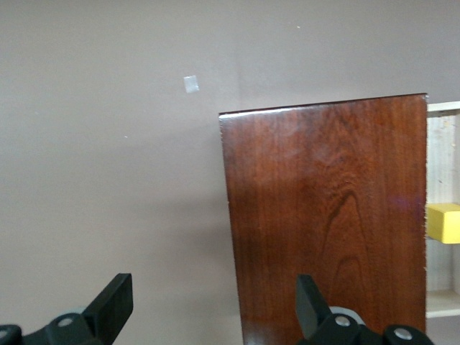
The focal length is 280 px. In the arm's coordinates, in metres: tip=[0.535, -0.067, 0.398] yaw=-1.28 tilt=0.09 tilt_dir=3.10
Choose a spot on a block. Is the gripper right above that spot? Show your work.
Block: at (443, 223)
Spot straight below the gripper: (228, 197)
Gap right in the picture ≈ 0.324 m
Gap up in the picture ≈ -0.062 m
Picture right, in the arm's axes = (cos(yaw), sin(yaw)) = (cos(-1.28), sin(-1.28)) = (0.287, -0.958)
Picture up, in the arm's axes = (-sin(yaw), cos(yaw)) = (0.958, 0.287)
Move = gap right · picture right + gap up · picture up = 0.324 · (0.287, -0.958) + (-0.062) · (0.958, 0.287) = (0.034, -0.328) m
New position = tip + move = (0.535, -0.067) + (0.034, -0.328) = (0.569, -0.395) m
Distance to move = √(0.034² + (-0.328)²) = 0.330 m
Lined up (within 0.02 m)? 0.330 ≥ 0.02, so no
